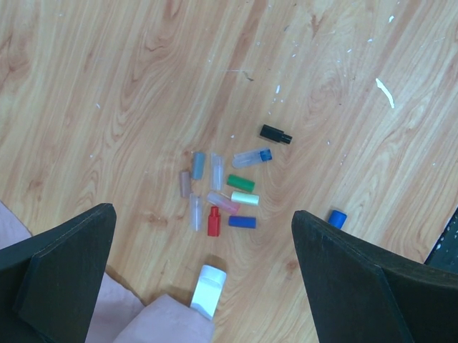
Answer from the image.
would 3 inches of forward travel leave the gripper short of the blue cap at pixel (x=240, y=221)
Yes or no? yes
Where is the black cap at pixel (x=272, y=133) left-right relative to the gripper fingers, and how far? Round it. 7 centimetres to the right
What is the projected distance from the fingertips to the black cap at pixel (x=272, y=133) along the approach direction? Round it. ~17 centimetres
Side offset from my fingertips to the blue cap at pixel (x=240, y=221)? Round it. 4 centimetres to the right
